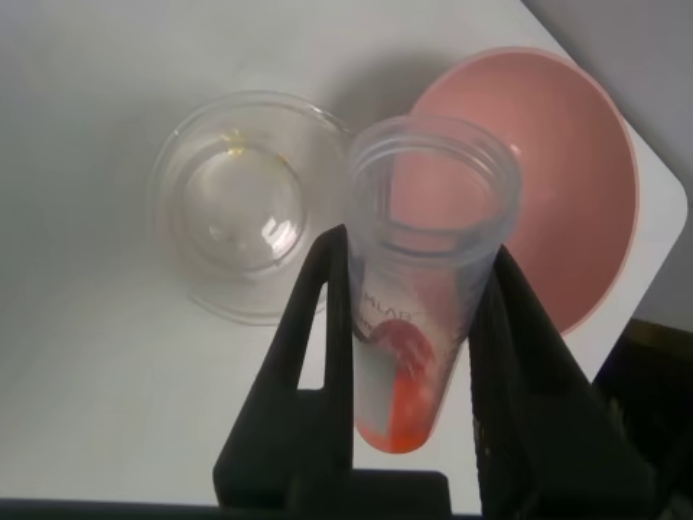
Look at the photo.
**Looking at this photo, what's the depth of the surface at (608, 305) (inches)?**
13.6 inches.

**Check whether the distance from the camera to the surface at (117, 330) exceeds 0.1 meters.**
Yes.

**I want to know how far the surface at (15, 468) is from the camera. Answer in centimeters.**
24.4 centimeters.

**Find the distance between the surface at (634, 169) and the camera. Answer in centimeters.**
24.8 centimeters.

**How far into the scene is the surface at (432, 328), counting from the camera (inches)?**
4.1 inches.

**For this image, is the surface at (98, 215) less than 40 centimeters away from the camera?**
Yes.

